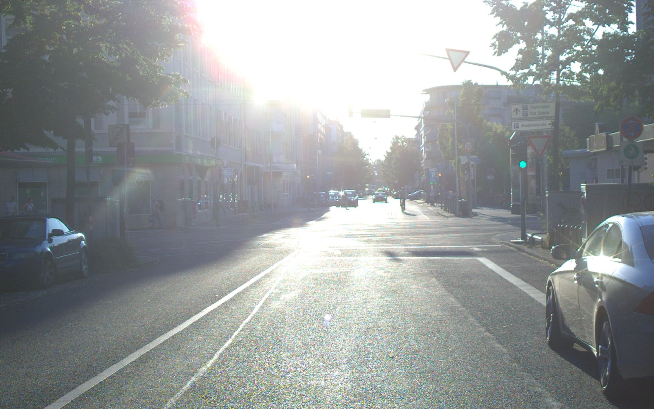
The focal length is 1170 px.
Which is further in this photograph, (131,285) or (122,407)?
(131,285)

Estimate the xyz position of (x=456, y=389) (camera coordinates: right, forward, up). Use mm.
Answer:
(1035, 9187, -1473)

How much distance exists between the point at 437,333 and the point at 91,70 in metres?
16.0

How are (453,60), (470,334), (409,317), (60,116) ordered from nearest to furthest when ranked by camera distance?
1. (470,334)
2. (409,317)
3. (60,116)
4. (453,60)

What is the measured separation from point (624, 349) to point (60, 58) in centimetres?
2104

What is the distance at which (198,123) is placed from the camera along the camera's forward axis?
64220 mm

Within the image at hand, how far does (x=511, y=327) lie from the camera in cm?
1347

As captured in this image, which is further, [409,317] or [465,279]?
[465,279]

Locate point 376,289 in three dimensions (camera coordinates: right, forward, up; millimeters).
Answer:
(832, 18597, -1414)

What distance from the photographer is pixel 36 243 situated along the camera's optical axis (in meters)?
20.9

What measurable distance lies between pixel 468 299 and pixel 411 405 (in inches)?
342

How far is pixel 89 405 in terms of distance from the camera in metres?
8.31

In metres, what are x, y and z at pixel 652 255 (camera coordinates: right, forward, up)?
(2.33, 8.30, -0.39)

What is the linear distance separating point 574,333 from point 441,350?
1286mm

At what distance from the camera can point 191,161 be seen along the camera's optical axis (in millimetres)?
60548

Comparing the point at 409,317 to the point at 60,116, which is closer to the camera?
the point at 409,317

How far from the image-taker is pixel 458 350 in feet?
37.8

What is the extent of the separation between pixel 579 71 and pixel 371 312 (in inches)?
698

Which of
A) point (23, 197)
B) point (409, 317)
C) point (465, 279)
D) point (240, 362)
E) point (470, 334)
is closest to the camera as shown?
point (240, 362)

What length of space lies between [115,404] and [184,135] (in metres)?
51.4

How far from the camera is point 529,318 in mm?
14421

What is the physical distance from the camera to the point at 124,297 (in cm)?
1847

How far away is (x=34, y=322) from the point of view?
14.9 m
